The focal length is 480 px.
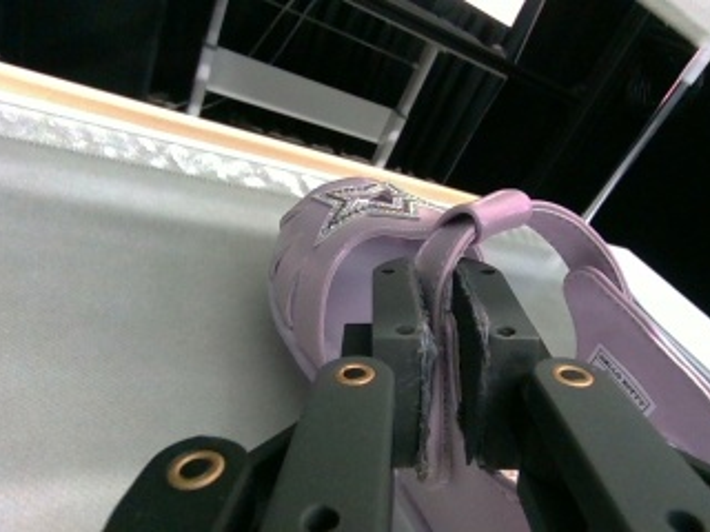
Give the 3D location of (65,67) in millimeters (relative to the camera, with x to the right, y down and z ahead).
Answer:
(-772, -533, 1344)

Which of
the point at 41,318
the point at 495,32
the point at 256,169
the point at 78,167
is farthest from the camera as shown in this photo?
the point at 495,32

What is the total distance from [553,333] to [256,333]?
0.188 metres

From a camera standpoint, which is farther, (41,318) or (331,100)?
(331,100)

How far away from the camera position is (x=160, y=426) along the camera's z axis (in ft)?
0.477

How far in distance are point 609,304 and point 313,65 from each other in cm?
181.2

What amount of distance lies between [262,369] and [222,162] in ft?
0.497

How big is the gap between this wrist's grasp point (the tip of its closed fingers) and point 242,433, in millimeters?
81

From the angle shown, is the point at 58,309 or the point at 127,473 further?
the point at 58,309

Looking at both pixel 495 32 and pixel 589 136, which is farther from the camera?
pixel 495 32

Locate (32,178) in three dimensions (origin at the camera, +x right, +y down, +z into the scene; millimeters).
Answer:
(-136, -37, 214)

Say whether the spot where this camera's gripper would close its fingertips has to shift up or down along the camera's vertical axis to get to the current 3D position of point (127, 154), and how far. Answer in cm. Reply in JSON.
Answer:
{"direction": "up", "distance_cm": 6.6}

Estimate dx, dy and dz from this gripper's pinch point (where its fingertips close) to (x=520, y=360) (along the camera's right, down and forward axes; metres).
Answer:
(0.007, 0.007, -0.040)

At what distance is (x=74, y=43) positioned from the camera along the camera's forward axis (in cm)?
131.1

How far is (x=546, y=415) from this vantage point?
0.060 m

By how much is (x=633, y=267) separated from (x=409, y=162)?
1.583 meters

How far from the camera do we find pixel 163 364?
0.163m

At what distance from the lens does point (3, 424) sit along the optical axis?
0.427 ft

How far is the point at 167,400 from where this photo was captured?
0.503ft

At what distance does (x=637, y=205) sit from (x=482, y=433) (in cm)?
138.5

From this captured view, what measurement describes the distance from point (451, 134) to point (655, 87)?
2.258 feet

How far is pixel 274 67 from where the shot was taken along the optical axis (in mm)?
1653

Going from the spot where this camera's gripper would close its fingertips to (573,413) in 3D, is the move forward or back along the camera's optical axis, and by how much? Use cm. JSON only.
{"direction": "back", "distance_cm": 5.6}

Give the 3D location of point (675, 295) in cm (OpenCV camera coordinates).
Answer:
(31.4, 2.9, 44.6)

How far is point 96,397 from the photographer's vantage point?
145 millimetres

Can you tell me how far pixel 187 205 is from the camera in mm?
244

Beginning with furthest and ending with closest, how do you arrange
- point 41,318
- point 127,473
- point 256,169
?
point 256,169 > point 41,318 > point 127,473
